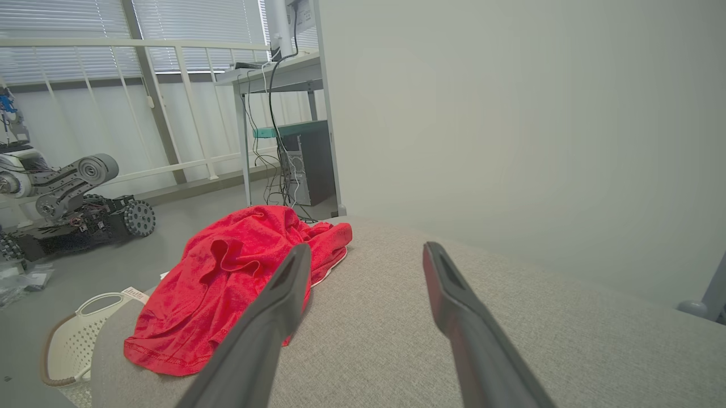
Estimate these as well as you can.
Given point [189, 41] and the wheeled machine at pixel [68, 198], return the one closer to the camera. wheeled machine at pixel [68, 198]
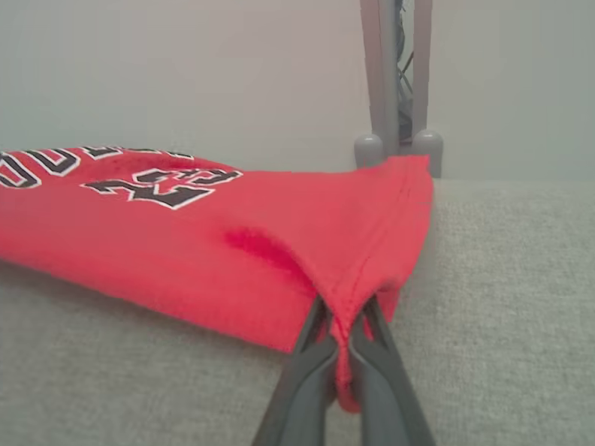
Given point [439, 55] and point [82, 72], return the one closer to the camera. point [439, 55]
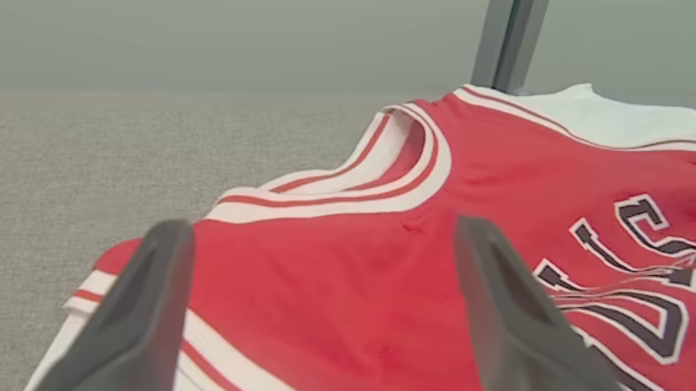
Given point [615, 171] and point [214, 238], return the one closer to the camera. point [214, 238]
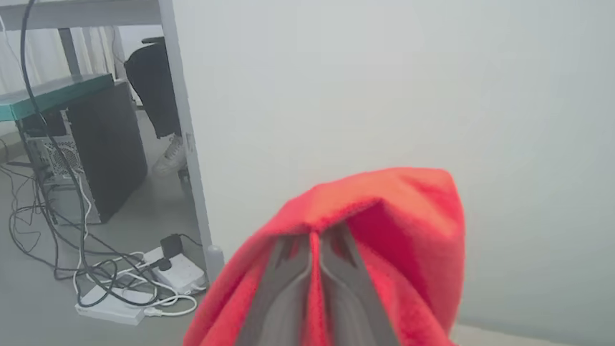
Given the computer tower at pixel [99, 144] and the desk at pixel [6, 1], return the one closer to the camera. desk
